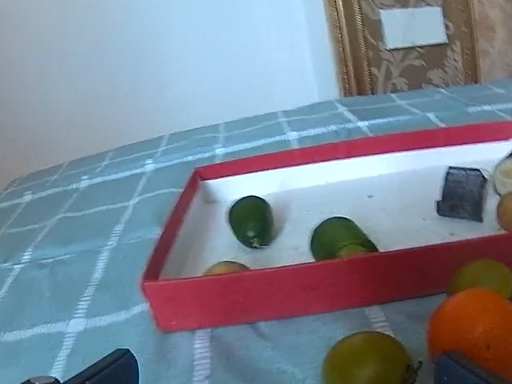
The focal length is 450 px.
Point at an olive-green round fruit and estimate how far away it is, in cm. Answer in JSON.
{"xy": [251, 216], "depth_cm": 30.0}
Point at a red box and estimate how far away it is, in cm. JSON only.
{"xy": [403, 163], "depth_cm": 38.6}
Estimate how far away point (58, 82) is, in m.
0.78
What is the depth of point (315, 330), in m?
0.23
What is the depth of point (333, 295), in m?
0.23
